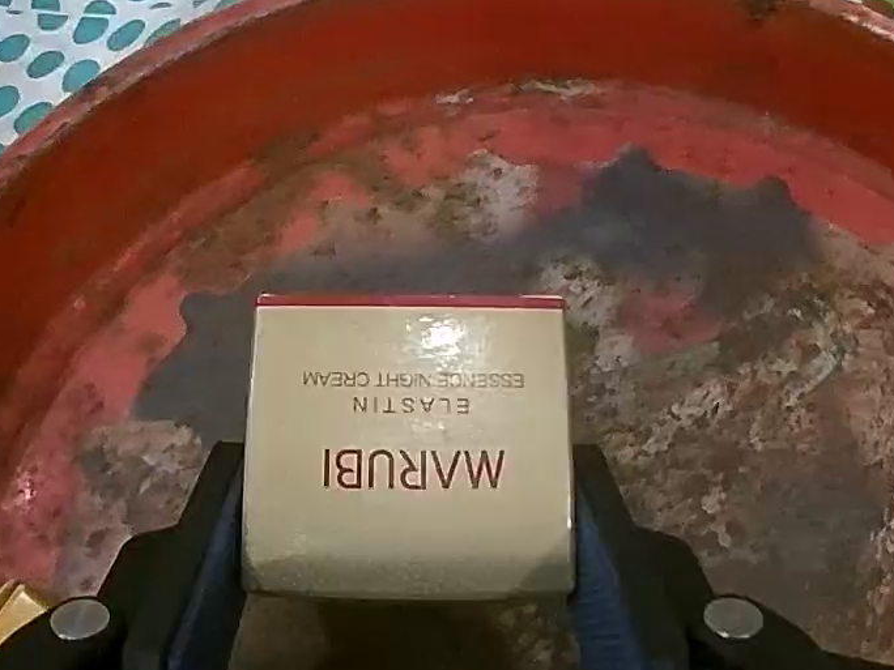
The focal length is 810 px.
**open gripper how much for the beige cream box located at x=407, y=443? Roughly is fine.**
around 5 cm

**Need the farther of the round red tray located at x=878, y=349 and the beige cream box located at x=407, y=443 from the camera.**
the round red tray

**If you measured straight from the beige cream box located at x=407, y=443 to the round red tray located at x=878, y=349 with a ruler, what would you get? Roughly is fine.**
around 13 cm

